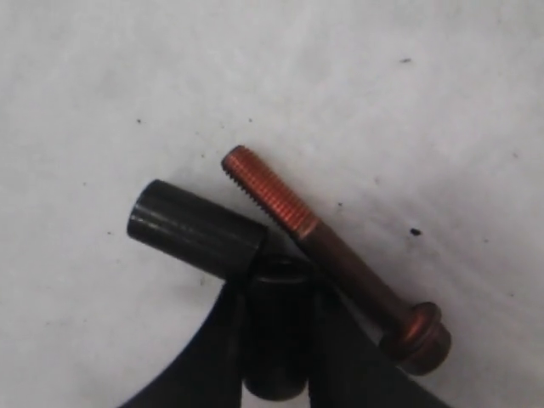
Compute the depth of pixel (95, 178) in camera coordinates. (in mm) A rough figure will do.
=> 134 mm
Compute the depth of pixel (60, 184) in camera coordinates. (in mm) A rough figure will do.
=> 136 mm
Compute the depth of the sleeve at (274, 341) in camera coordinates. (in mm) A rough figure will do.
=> 104 mm
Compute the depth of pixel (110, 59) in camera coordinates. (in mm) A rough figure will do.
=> 122 mm
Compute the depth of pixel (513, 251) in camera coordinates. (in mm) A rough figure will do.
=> 116 mm
